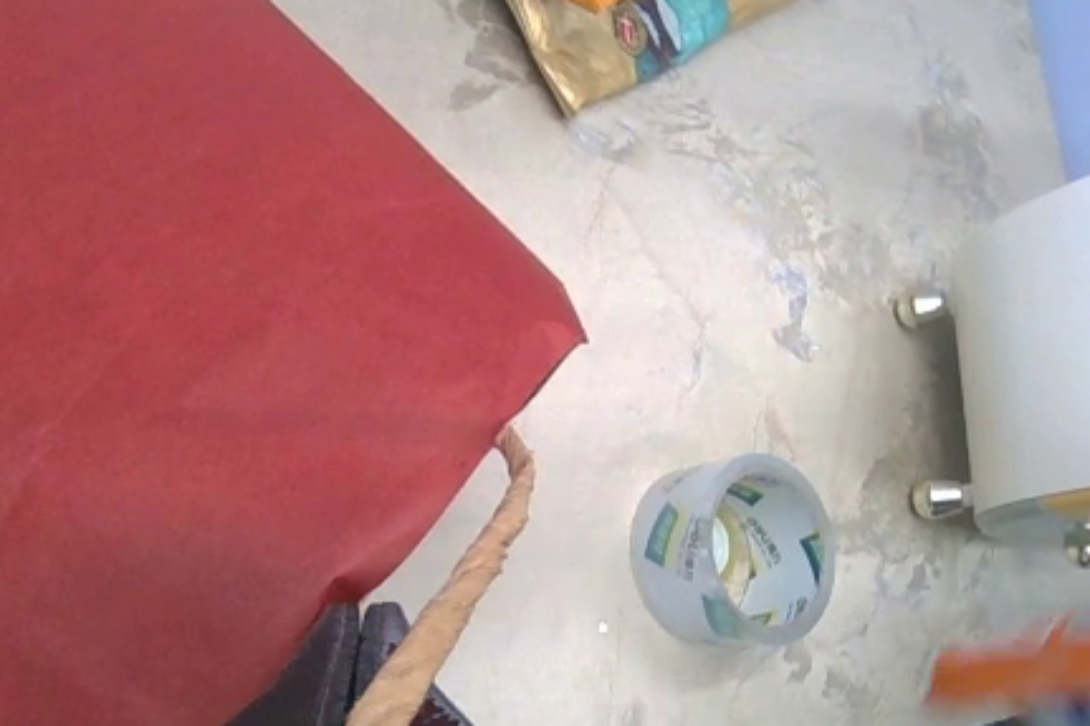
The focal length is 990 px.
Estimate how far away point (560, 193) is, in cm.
52.0
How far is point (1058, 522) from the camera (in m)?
0.546
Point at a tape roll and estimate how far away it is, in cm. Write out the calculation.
Pixel: (767, 575)
Endpoints: (633, 550), (833, 550)
Apparent size = 833 - 633 = 200 px
Physical size: about 10.4 cm
Distance = focal length * physical size / apparent size = 990 * 10.4 / 200 = 51.5 cm
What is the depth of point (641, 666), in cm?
49.3
